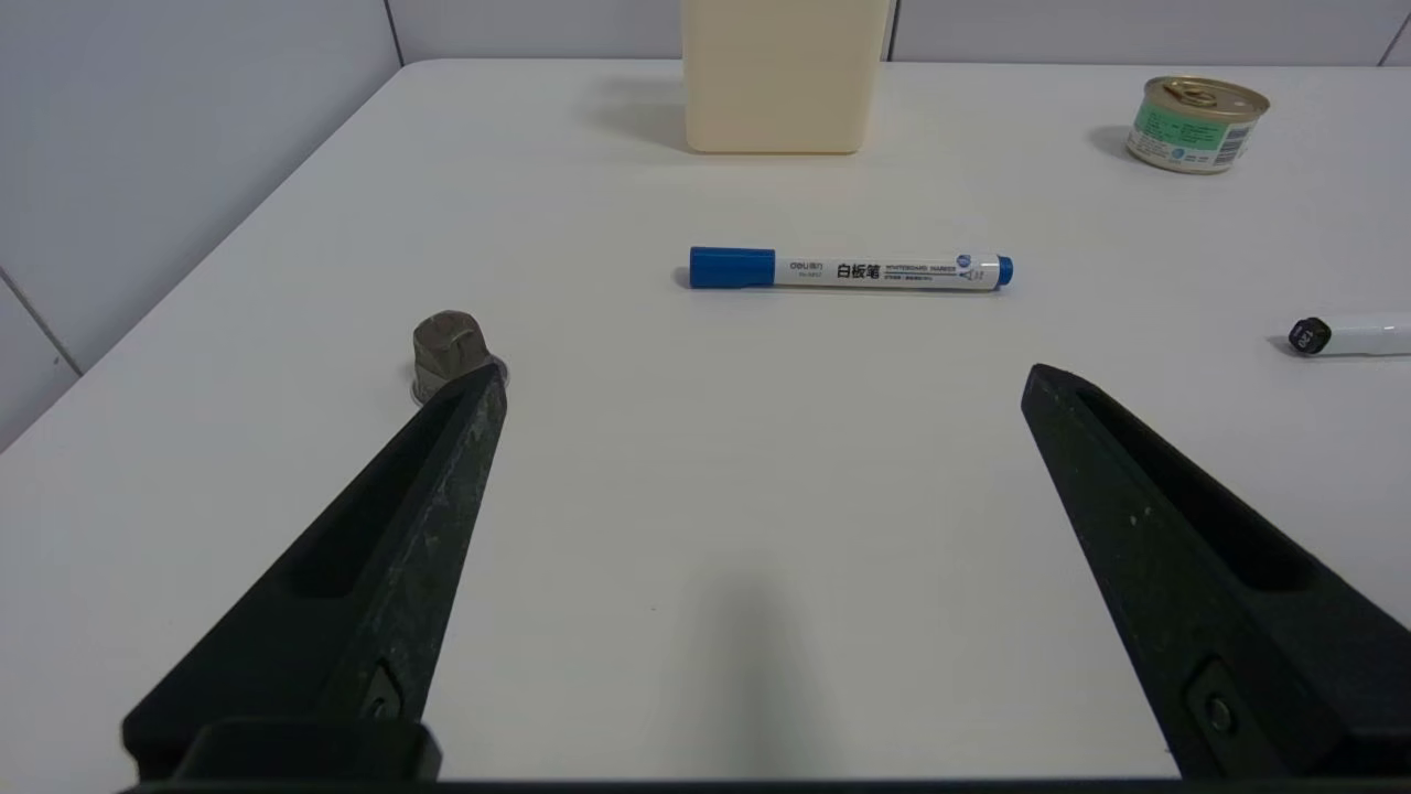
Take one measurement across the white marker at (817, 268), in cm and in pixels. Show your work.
Real size ≈ 14.4 cm
Edges: (690, 267), (1012, 271)
Size in the image = sqrt((1012 - 690)^2 + (271 - 267)^2) = 322 px
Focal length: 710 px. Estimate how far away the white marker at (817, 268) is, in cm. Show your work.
Distance from the camera = focal length * real size / size in the image = 710 * 14.4 / 322 = 31.8 cm
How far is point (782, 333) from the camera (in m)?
0.30
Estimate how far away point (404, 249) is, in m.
0.35
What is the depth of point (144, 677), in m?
0.18
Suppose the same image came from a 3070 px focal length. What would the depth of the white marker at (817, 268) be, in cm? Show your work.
Distance from the camera = focal length * real size / size in the image = 3070 * 14.4 / 322 = 137.3 cm
